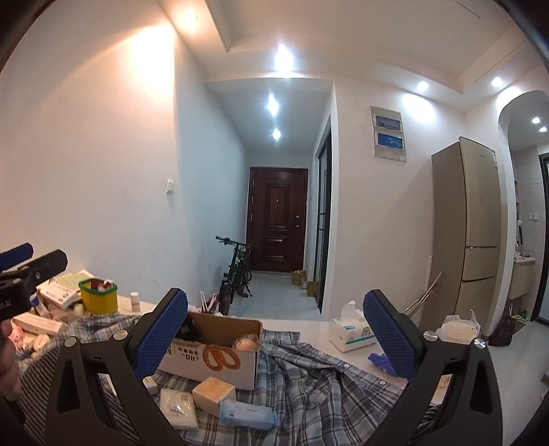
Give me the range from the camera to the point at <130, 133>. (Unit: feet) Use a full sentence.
The range from the camera to the point at <130, 133> is 2.9 ft.
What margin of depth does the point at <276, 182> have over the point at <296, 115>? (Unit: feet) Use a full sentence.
How much farther the point at <276, 182> is than the point at <296, 115> from the camera: 6.1 ft.
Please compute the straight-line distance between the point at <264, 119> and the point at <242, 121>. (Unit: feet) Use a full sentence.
The estimated distance from the point at <242, 121> to the point at <264, 119> is 1.1 ft.
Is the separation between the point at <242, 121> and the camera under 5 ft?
no
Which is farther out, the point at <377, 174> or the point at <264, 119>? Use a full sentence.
Comparing how far the point at <377, 174> and the point at <264, 119> are from the camera, the farther is the point at <264, 119>.
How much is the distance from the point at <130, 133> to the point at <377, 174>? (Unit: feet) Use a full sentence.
From the point at <130, 133> to the point at <377, 174> it is 5.8 ft.
